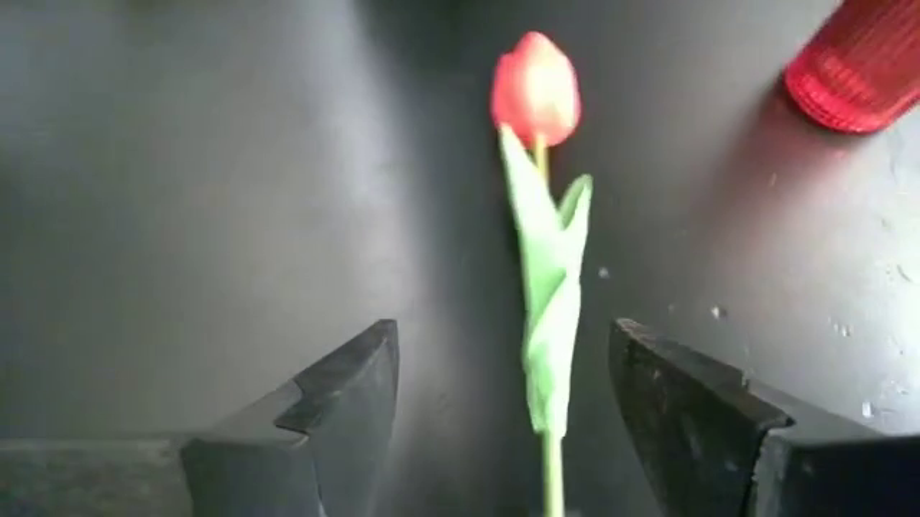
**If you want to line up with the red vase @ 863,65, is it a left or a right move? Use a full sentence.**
From the hand's current position, the red vase @ 863,65 is to the right.

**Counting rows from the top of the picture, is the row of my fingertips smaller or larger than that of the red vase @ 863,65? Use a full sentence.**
The row number is larger for the fingertips.

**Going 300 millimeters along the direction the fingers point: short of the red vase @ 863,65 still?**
no

